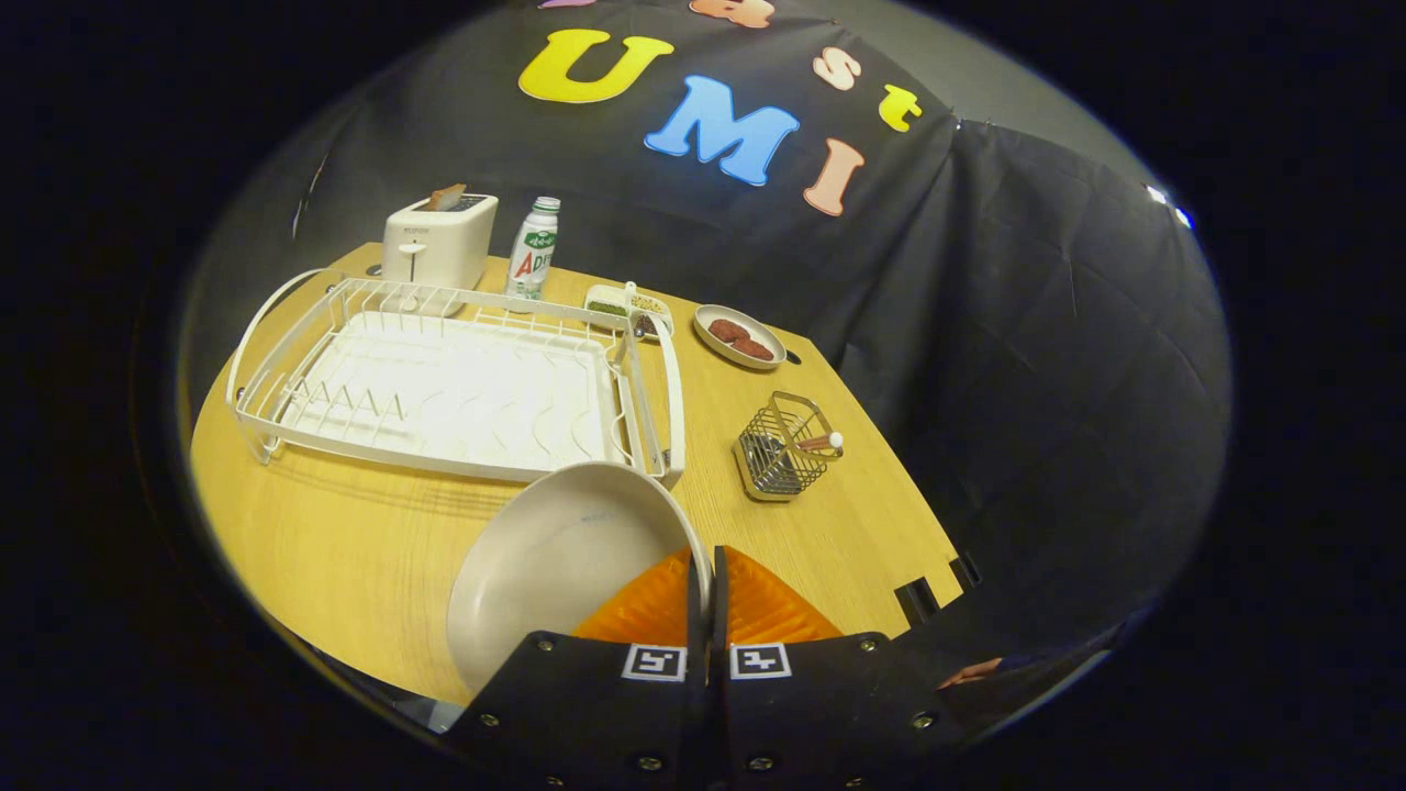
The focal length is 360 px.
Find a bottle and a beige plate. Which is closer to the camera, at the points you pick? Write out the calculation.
Bottle: at (534, 243), depth ≈ 36.8 cm
Beige plate: at (710, 311), depth ≈ 72.4 cm
Depths: 36.8 < 72.4
Closer: bottle
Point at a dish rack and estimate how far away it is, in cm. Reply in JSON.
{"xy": [432, 377], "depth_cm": 30.5}
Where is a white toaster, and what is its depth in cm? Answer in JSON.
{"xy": [436, 240], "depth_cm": 27.5}
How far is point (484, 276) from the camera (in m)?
0.474
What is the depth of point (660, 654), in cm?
6.2
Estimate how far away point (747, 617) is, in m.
0.085
